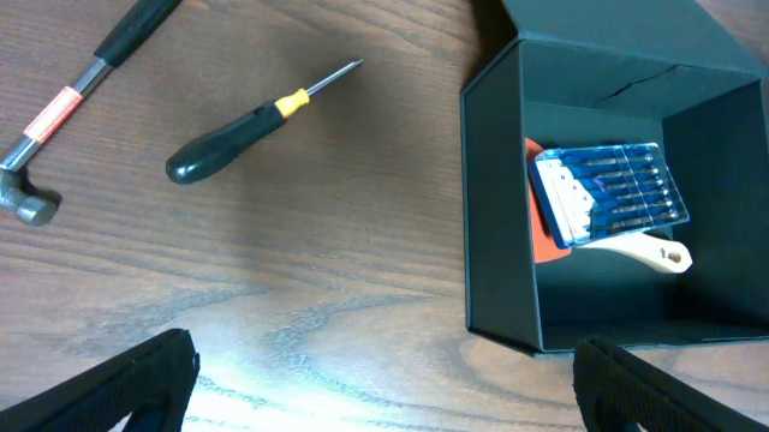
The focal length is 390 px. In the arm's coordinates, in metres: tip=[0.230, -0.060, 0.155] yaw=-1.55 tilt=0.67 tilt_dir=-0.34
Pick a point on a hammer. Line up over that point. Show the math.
Hammer: at (46, 121)
Where the gripper would land: (316, 307)
Offset right in the image ≈ -0.160 m
Offset up in the image ≈ 0.106 m
Image right, in the arm's axes = (cos(yaw), sin(yaw)) = (cos(-1.55), sin(-1.55)) = (0.021, -1.000)
Image up, in the arm's axes = (-sin(yaw), cos(yaw)) = (1.000, 0.021)
Move = offset right × image right + offset up × image up = -0.160 × (0.021, -1.000) + 0.106 × (1.000, 0.021) = (0.103, 0.162) m
Target = tip + move = (0.230, -0.060) + (0.103, 0.162) = (0.333, 0.102) m
Length of the move = √(0.103² + 0.162²) = 0.192 m
Lined up already (within 0.02 m)? 0.192 ≥ 0.02, so no
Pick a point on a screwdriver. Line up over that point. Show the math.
Screwdriver: at (207, 155)
Where the gripper would land: (316, 307)
Offset right in the image ≈ -0.070 m
Offset up in the image ≈ 0.091 m
Image right, in the arm's axes = (cos(yaw), sin(yaw)) = (cos(-1.55), sin(-1.55)) = (0.021, -1.000)
Image up, in the arm's axes = (-sin(yaw), cos(yaw)) = (1.000, 0.021)
Move = offset right × image right + offset up × image up = -0.070 × (0.021, -1.000) + 0.091 × (1.000, 0.021) = (0.090, 0.072) m
Target = tip + move = (0.230, -0.060) + (0.090, 0.072) = (0.320, 0.012) m
Length of the move = √(0.090² + 0.072²) = 0.115 m
Lined up already (within 0.02 m)? 0.115 ≥ 0.02, so no
